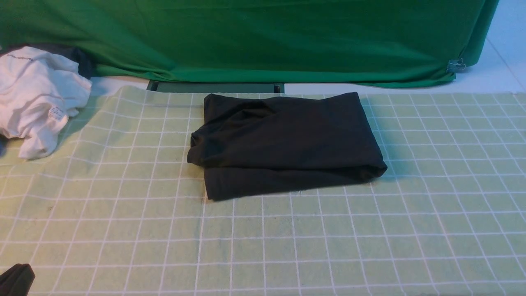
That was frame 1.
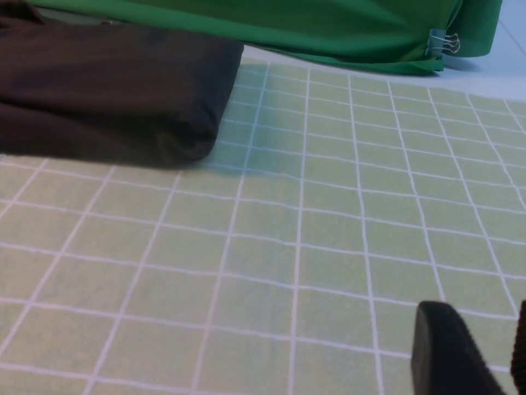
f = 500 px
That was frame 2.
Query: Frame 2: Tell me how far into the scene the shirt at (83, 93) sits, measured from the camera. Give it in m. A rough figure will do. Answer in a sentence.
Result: That's 0.39 m.
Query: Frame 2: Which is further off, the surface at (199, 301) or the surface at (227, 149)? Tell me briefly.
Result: The surface at (227, 149), by depth.
